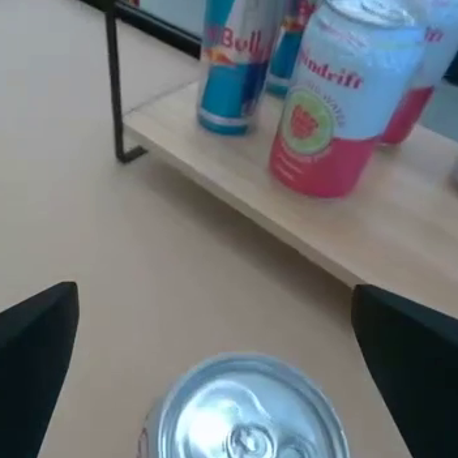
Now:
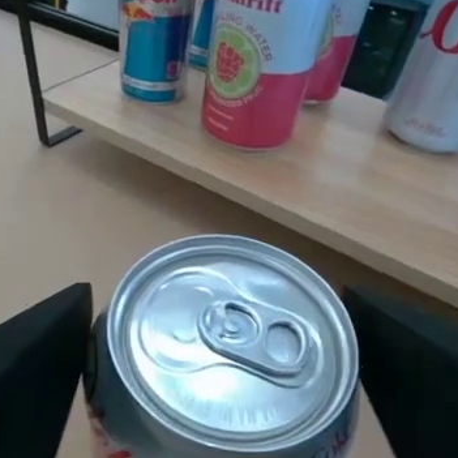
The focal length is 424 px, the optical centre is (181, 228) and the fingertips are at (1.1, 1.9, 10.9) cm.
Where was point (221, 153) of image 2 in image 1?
[284, 197]
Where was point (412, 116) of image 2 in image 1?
out of view
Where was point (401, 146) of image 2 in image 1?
out of view
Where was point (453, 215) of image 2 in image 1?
out of view
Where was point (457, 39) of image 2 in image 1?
out of view
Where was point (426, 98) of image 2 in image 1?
out of view
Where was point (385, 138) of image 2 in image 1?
[452, 190]
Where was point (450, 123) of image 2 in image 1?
out of view
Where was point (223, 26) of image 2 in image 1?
[302, 91]
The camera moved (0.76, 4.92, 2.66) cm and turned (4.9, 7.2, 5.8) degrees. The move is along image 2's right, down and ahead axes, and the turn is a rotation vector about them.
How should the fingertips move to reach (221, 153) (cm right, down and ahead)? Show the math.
Match in image 1: (284, 197)
Lens distortion: small
Without the rotation = (284, 197) rotated by (-4.9, -7.2, -5.8) degrees = (227, 226)
Shift in y = 226 - 153 = 73 px
Pixels from centre = 226 - 228 = -2 px
Depth = (focal length * move down - pixels from centre * move ahead) / shift = (424 * 4.92 - (-2) * 2.66) / 73 = (2086.08 - (-5.32)) / 73 = 2091.4 / 73 = 28.6 cm
Right of the camera = (x - centre x) * depth / focal length = (221 - 181) * 28.6 / 424 = 2.7 cm
Down from the camera = (y - centre y) * depth / focal length = (153 - 228) * 28.6 / 424 = -5.1 cm
From the fingertips = (right, down, depth) - fingertips = (2.7, -5.1, 28.6) - (1.1, 1.9, 10.9) = (1.6, -7.0, 17.7) cm
Between the fingers? no
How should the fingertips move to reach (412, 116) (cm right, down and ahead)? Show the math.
Match in image 1: out of view, so can't triangulate
Depth: about 30.0 cm
Right of the camera: about 16.5 cm
Down from the camera: about -8.0 cm
From the fingertips = (right, down, depth) - fingertips = (16.5, -8.0, 30.0) - (1.1, 1.9, 10.9) = (15.4, -9.9, 19.1) cm
Between the fingers? no
